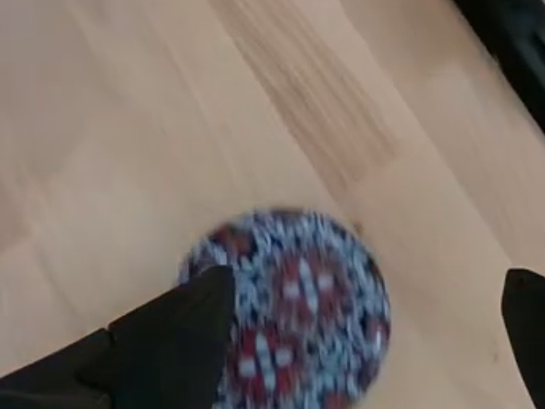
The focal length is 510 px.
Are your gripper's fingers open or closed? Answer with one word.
Open
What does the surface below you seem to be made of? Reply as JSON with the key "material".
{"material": "wood"}
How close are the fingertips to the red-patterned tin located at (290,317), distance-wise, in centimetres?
3.4
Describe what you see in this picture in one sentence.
A round object with a red, white and dark blue pattern sits on a light wooden surface, with black gripper fingers at the left and right edges and part of a black object in the top right corner.
